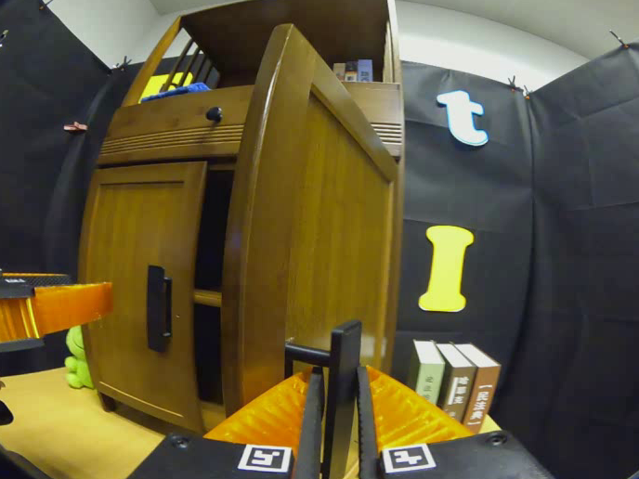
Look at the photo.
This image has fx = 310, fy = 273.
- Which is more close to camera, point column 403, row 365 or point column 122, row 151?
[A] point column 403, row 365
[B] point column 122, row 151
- B
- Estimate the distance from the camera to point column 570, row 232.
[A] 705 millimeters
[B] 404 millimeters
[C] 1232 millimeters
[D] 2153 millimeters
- A
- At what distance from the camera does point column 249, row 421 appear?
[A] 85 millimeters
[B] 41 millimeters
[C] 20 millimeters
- A
